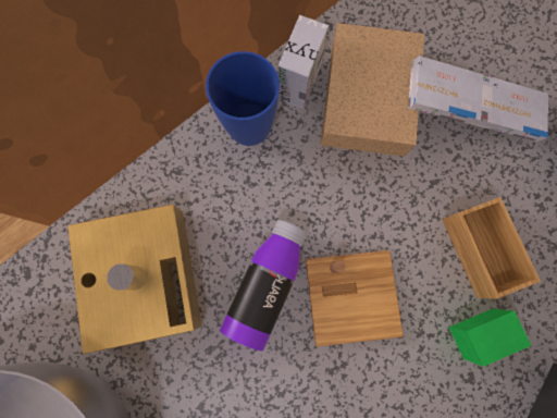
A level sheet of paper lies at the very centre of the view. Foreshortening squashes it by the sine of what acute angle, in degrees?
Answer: 79
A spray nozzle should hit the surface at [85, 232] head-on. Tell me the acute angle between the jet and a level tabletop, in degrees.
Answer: 90
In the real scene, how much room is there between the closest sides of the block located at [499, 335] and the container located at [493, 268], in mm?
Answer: 14
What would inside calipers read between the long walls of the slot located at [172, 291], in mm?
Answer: 14
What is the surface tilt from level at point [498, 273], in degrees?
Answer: 0
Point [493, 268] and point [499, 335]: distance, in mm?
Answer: 68
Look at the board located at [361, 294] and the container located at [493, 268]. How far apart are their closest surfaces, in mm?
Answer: 61
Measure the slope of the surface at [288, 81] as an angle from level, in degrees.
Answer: 90
